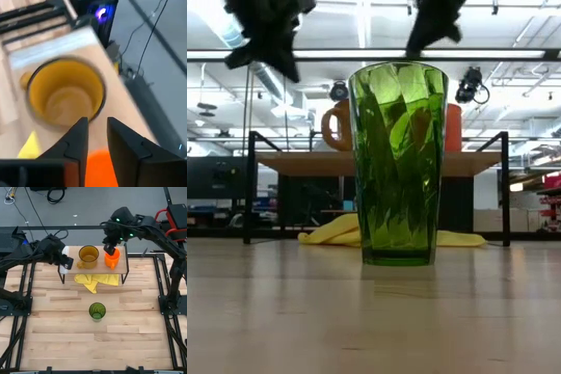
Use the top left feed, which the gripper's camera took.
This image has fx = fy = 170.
- What lateral offset separates the amber mug @ 67,98 from the gripper's fingertips? No need to be exact. Answer in a sentence.
- Measured sideways from the fingers, the position of the amber mug @ 67,98 is 4 cm left.
- What distance is the amber mug @ 67,98 from the camera at? No need to be exact. Answer in a sentence.
- Relative to the camera, the amber mug @ 67,98 sits at a depth of 28 cm.
- Need depth of the orange mug @ 97,167 from the camera. No need to be exact. Answer in a sentence.
- Looking through the camera, the orange mug @ 97,167 is about 22 cm away.
